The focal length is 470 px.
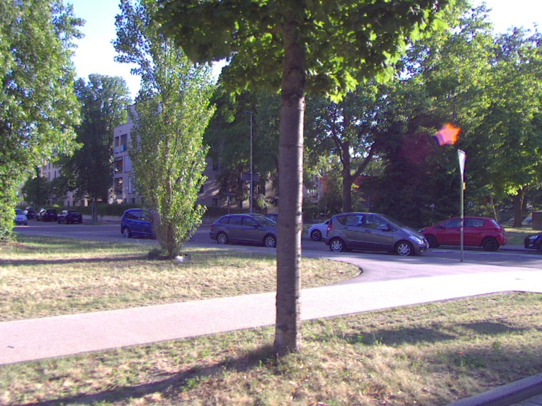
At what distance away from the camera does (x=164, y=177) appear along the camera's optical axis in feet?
38.6

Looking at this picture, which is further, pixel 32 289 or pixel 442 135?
pixel 442 135

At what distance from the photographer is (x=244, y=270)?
10.2 metres

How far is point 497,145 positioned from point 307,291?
27.7m

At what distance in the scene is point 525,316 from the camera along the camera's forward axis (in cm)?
763

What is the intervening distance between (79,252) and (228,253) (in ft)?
13.9

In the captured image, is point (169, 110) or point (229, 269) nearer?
point (229, 269)

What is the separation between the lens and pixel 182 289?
27.5 ft

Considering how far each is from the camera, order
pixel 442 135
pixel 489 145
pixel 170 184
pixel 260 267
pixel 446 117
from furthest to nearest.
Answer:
1. pixel 446 117
2. pixel 489 145
3. pixel 442 135
4. pixel 170 184
5. pixel 260 267

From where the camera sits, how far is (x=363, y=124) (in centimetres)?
3227

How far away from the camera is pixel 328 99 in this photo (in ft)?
18.0

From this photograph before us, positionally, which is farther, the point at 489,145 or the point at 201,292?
the point at 489,145

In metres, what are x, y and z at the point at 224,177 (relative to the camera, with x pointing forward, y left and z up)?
(57.36, 5.81, 3.05)

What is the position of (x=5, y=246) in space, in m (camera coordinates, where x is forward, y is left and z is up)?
(13.28, 7.92, -1.25)

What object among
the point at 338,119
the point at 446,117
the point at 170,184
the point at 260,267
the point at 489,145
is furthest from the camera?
the point at 338,119

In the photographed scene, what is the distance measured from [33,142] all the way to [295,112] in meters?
12.8

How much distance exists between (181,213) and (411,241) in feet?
31.3

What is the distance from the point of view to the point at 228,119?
3823 centimetres

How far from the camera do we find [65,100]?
14.6 metres

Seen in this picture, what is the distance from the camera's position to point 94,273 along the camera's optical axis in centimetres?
904

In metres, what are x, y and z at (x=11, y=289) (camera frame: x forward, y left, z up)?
(7.29, 4.25, -1.35)

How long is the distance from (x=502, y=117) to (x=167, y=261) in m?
31.6

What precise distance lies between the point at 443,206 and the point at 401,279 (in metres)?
20.1
